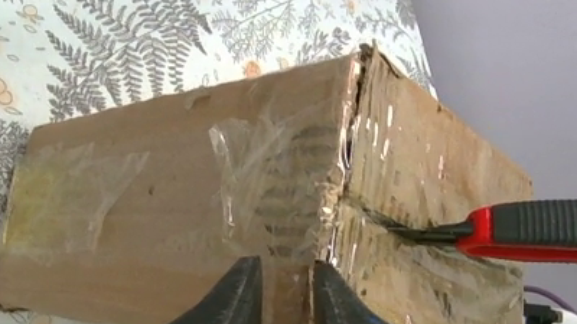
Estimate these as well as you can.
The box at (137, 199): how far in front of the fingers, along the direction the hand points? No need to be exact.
approx. 59 mm
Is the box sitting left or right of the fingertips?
left
